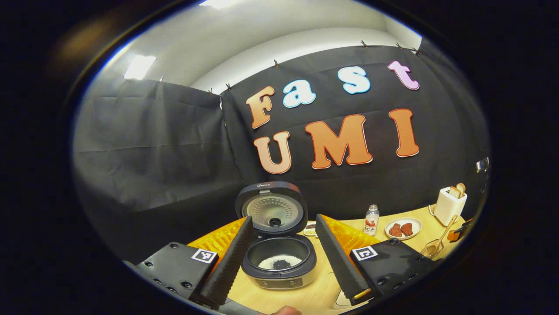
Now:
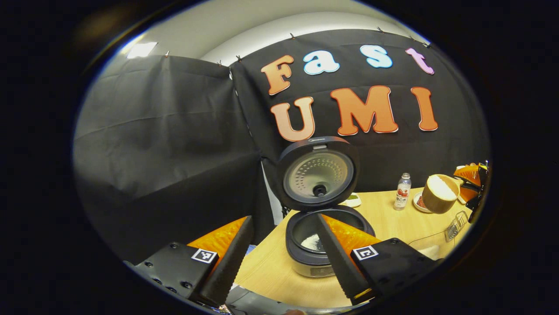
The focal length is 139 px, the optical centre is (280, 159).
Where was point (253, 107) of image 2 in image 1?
[239, 138]
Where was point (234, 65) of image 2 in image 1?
[224, 94]
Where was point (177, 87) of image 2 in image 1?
[170, 118]
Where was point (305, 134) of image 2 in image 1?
[283, 167]
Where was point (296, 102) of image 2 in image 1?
[274, 137]
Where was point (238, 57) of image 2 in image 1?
[228, 86]
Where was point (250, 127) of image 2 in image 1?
[236, 157]
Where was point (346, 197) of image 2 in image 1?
[301, 228]
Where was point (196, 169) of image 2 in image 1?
[184, 194]
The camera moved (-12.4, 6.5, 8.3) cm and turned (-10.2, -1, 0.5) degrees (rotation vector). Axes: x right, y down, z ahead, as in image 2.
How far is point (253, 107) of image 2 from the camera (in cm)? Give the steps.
In image 1: (239, 138)
Lens distortion: too large to triangulate
Depth by eye ≈ 103.6 cm
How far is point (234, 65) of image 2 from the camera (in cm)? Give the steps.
In image 1: (224, 94)
Lens distortion: too large to triangulate
Depth by eye ≈ 103.7 cm
